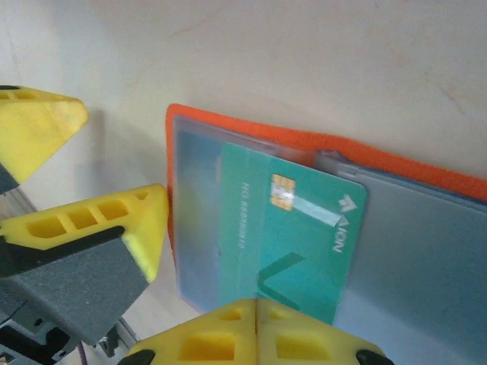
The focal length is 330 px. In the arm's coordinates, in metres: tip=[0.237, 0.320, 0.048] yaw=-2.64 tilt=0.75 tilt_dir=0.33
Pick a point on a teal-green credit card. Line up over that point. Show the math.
Teal-green credit card: at (295, 241)
Going straight down, the gripper lands at: (312, 272)
Error right in the image ≈ -0.008 m
Error up in the image ≈ 0.010 m
Image right, in the arm's axes = (cos(yaw), sin(yaw)) = (cos(-2.64), sin(-2.64)) = (-0.877, -0.481)
Image up, in the arm's axes = (-sin(yaw), cos(yaw)) = (0.481, -0.877)
Move = error right × image right + error up × image up = -0.008 × (-0.877, -0.481) + 0.010 × (0.481, -0.877) = (0.012, -0.005) m
New position = tip + move = (0.237, 0.320) + (0.012, -0.005) = (0.249, 0.315) m
Length of the move = √(0.012² + (-0.005)²) = 0.013 m
Lined up already (within 0.02 m)? 0.013 < 0.02, so yes
